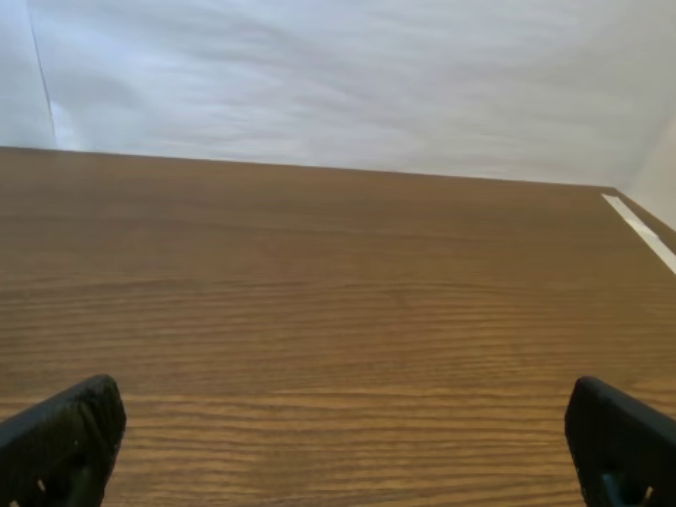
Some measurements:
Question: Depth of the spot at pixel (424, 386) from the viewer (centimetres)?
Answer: It's about 33.2 cm away.

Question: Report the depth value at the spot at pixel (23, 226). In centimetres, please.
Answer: Close to 43.2 cm.

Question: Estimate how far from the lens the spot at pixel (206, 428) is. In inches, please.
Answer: 11.1 in from the camera.

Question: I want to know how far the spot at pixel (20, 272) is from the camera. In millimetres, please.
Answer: It's roughly 377 mm from the lens.

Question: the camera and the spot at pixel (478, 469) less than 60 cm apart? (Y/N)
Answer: Y.

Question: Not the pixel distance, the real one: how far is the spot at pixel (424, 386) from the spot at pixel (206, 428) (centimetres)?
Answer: Somewhere around 15.3 cm.

